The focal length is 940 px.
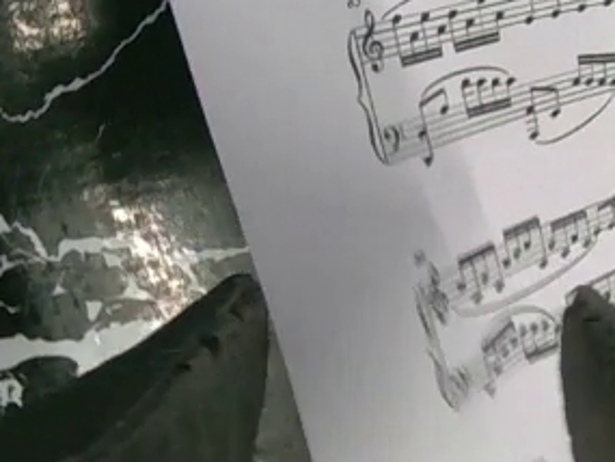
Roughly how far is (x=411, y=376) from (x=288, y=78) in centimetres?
7.5

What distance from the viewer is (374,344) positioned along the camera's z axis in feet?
0.683

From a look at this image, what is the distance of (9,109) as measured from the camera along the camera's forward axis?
0.590 feet

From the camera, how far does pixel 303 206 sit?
0.193 metres

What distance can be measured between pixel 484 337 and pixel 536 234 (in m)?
0.027

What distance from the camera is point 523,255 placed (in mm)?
203

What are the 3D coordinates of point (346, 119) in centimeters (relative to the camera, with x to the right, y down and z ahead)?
(0.8, -2.2, 18.6)

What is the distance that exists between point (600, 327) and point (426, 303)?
3.35 inches

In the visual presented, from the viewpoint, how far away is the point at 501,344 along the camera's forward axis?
21.2cm

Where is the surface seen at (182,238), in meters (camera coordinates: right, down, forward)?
(-0.025, 0.001, 0.194)

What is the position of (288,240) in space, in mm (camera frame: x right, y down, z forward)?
(-3, 2, 196)

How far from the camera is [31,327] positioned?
0.653ft

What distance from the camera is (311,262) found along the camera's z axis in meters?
0.198

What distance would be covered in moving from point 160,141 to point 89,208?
0.065 feet

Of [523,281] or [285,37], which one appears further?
[523,281]

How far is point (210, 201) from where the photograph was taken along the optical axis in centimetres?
19.1

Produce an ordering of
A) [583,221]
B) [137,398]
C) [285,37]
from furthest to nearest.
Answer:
[583,221]
[285,37]
[137,398]

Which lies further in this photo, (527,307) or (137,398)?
(527,307)

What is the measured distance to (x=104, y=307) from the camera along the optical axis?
19.9cm

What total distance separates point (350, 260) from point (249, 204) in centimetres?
2.5

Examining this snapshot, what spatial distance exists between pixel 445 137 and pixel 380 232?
0.080ft

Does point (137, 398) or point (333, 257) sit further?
point (333, 257)

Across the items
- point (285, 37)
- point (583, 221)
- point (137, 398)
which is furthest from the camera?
point (583, 221)
